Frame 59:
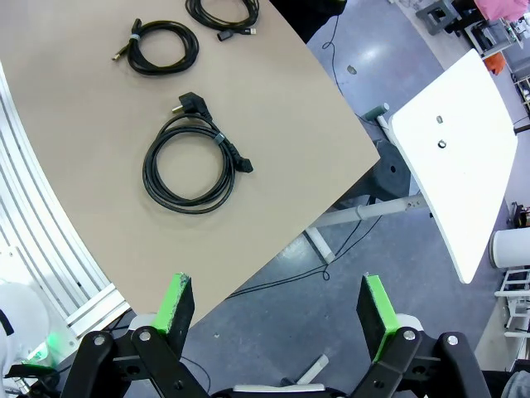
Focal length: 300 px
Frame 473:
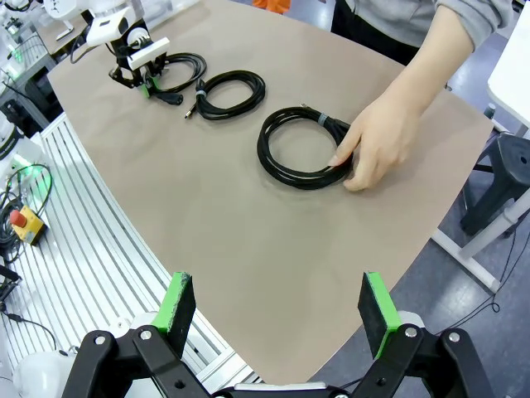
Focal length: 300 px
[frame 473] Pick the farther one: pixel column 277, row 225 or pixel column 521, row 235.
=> pixel column 521, row 235
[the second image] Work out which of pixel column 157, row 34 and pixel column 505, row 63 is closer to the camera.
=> Going with pixel column 505, row 63.
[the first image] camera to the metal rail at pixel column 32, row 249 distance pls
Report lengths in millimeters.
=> Its depth is about 456 millimetres.
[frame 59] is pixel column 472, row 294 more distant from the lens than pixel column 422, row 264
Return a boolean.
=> True
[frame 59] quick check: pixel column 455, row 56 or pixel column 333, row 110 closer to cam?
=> That's pixel column 333, row 110.
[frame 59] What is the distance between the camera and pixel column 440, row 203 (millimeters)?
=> I'd estimate 764 millimetres.
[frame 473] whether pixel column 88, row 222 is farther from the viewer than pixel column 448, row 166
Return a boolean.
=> True
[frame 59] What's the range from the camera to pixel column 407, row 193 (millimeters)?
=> The depth is 1370 millimetres.
